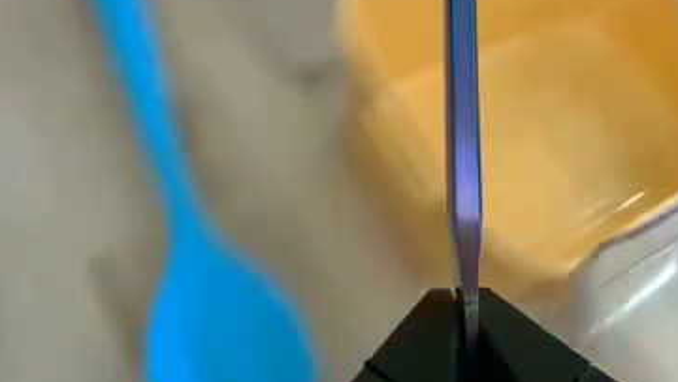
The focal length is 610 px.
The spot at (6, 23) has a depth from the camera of 30 centimetres.
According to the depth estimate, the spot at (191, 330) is 24 centimetres from the camera.
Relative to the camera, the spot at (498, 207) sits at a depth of 29 centimetres.
